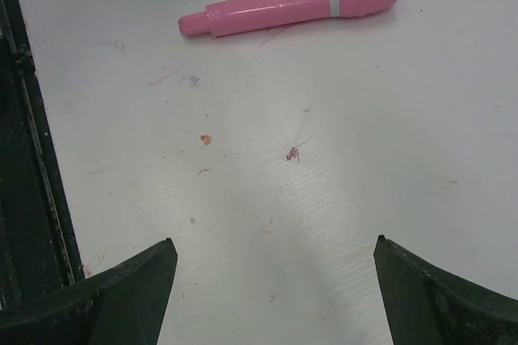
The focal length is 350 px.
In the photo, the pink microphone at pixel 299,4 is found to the right of the gripper.
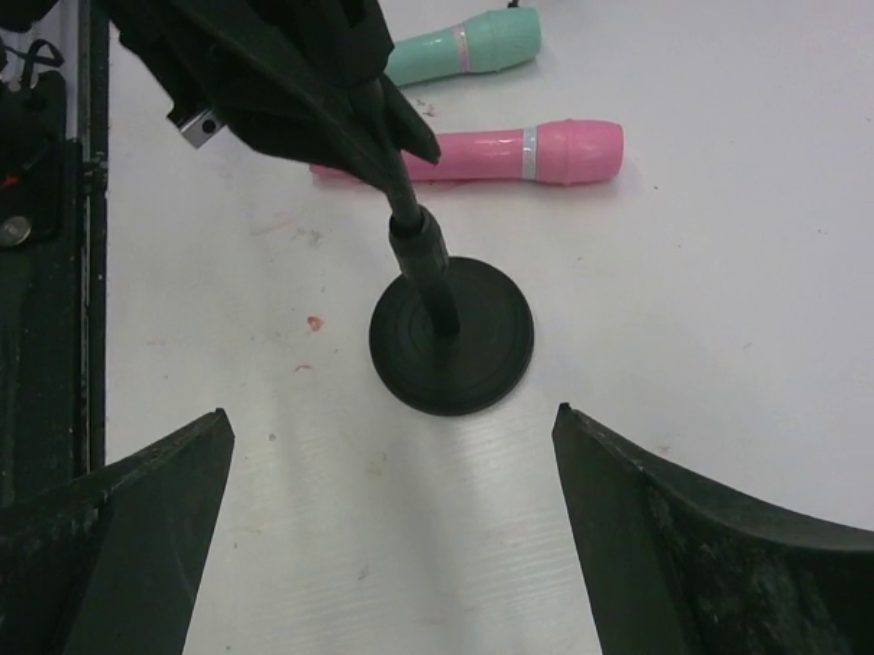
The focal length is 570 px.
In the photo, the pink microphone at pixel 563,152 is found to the right of the gripper.
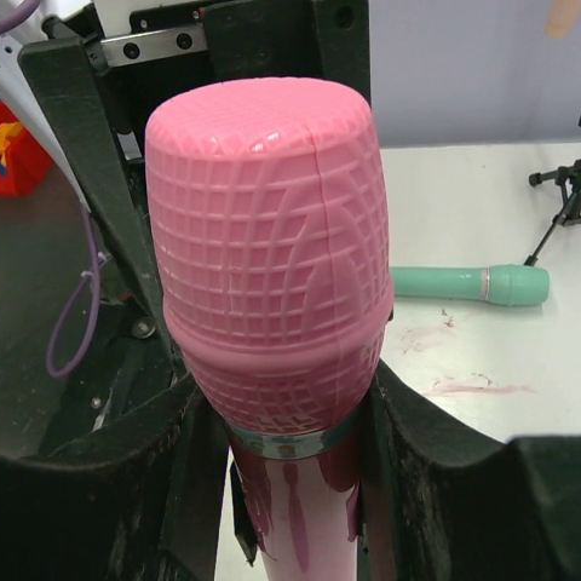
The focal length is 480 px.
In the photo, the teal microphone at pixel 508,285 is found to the right of the gripper.
